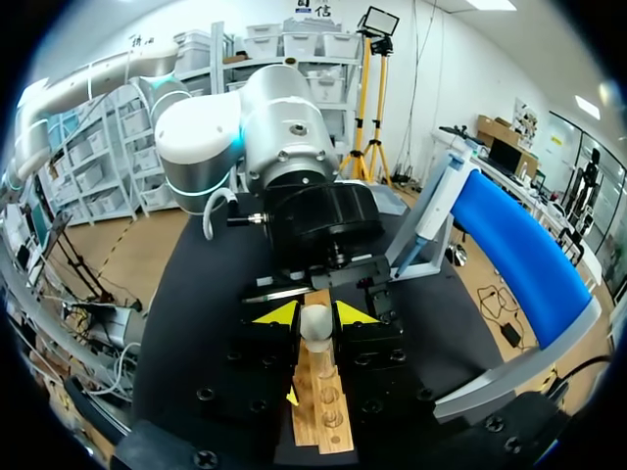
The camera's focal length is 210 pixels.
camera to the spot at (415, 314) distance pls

around 33.1 centimetres

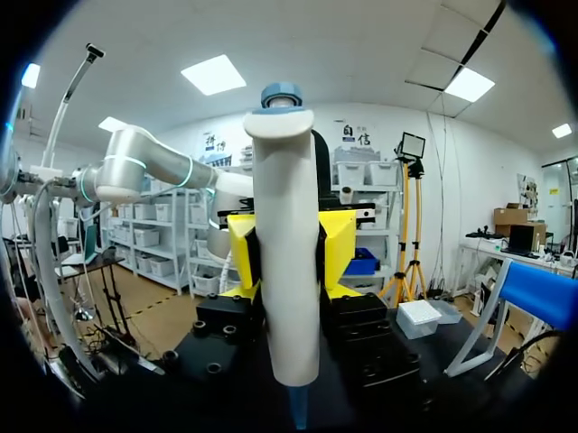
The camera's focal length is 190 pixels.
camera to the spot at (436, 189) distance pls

around 201.1 centimetres

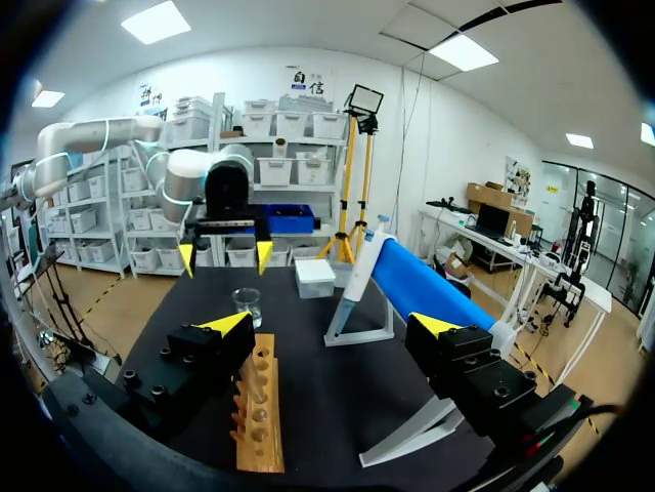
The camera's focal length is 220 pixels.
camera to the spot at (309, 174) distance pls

around 179.0 centimetres

